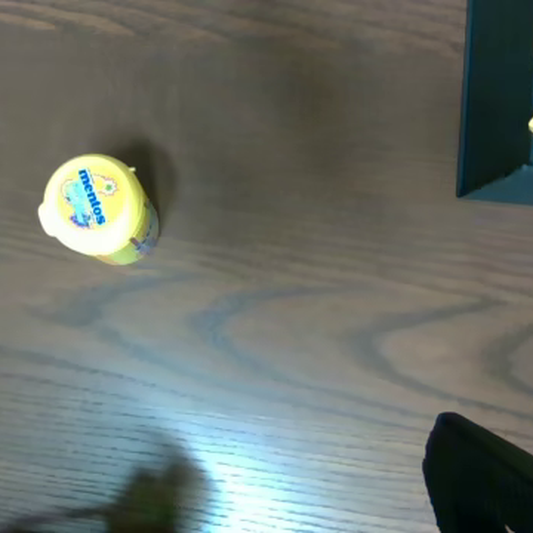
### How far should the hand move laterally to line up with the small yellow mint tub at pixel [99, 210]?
Roughly 5.4 cm left for the small yellow mint tub at pixel [99, 210].

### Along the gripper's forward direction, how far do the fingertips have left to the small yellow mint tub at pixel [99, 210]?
Estimated 17.8 cm.

